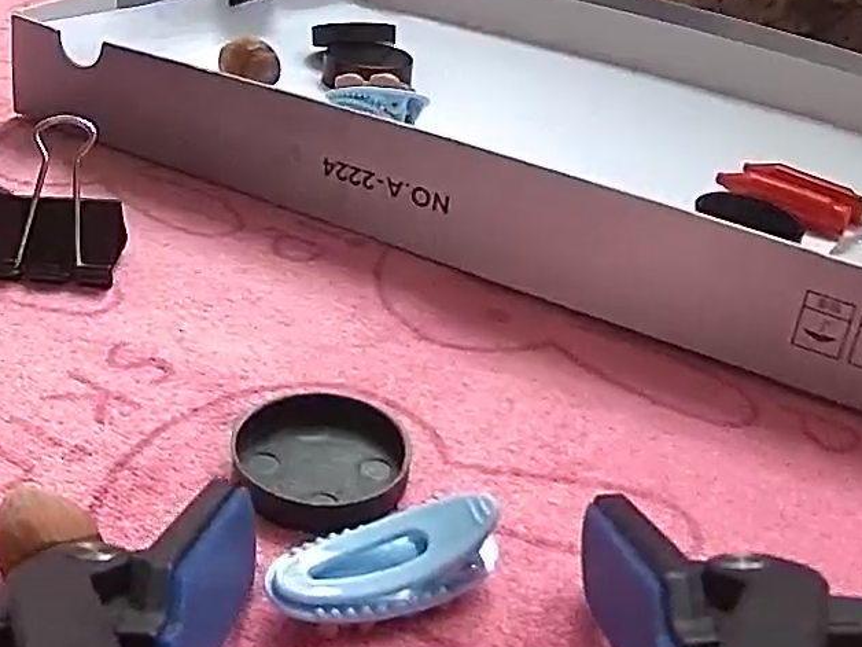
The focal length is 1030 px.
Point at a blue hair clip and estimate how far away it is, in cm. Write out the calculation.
Position in the image: (426, 555)
Edges: (277, 606), (492, 535)
Apparent span = √((492 − 277)² + (606 − 535)²) = 226 px
Actual span ≈ 3.5 cm
Depth = focal length × actual span / apparent span = 1030 × 3.5 / 226 = 16.0 cm
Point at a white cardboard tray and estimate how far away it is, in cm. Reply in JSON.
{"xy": [586, 109], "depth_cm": 38.8}
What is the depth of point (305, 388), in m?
0.21
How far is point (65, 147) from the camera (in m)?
0.31
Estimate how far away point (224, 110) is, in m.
0.28
